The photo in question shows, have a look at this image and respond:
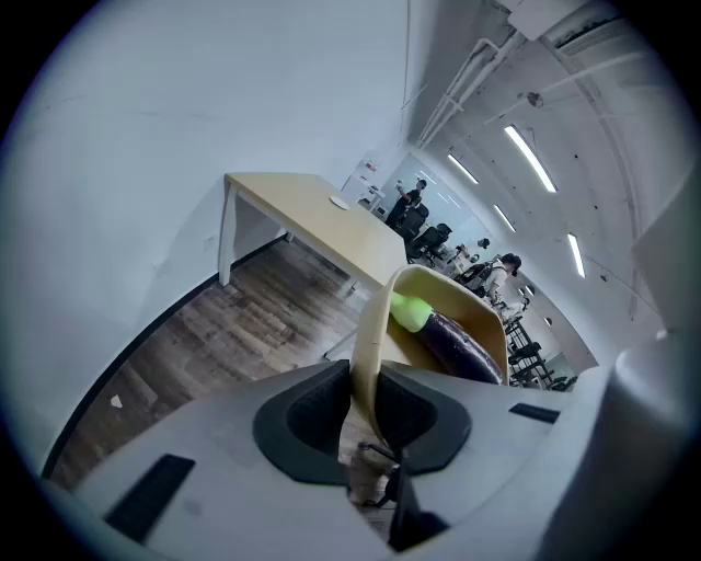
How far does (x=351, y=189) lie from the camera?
2.30 m

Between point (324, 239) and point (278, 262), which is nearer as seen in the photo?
point (324, 239)

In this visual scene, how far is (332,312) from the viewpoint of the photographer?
136.9 cm

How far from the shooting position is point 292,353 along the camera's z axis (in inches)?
37.54

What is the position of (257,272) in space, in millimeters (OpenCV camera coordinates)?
(-743, -56, 1186)

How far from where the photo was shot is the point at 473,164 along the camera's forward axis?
12.434 ft

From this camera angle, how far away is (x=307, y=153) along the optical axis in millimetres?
944

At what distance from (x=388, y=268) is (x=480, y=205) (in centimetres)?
610.6

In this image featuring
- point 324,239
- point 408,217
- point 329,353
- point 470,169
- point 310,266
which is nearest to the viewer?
point 324,239

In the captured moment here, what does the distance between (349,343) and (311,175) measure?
1.26 metres

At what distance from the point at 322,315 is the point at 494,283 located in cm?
191.3

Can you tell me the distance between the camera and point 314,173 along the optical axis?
1255mm

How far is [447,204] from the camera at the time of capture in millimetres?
4831

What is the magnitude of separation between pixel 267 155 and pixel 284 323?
1005 millimetres

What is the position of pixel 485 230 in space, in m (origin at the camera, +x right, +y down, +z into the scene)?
(4.752, -1.757, 4.883)

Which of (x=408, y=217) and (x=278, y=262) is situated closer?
(x=278, y=262)

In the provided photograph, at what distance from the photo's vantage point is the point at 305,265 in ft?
5.11

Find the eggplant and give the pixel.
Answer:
(459, 341)
